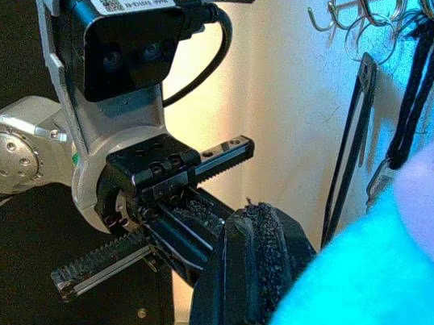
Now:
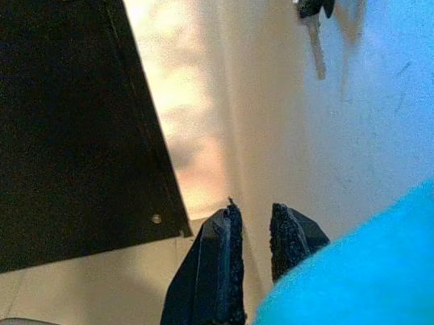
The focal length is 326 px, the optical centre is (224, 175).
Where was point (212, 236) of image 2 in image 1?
on the gripper
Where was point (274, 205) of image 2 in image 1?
on the gripper
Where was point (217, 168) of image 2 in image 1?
hidden
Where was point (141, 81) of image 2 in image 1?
hidden
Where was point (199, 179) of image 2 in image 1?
hidden
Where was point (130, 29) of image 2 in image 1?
hidden
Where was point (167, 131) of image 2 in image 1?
hidden
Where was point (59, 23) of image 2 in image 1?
hidden
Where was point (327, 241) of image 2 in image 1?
on the gripper
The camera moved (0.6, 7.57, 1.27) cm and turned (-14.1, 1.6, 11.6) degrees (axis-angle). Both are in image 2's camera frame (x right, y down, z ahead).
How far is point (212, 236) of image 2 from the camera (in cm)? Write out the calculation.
In image 1: it moves with the camera, so can't triangulate
Depth by eye ≈ 9.1 cm
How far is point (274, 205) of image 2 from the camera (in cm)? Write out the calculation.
In image 1: it moves with the camera, so can't triangulate
Depth by eye ≈ 9.4 cm
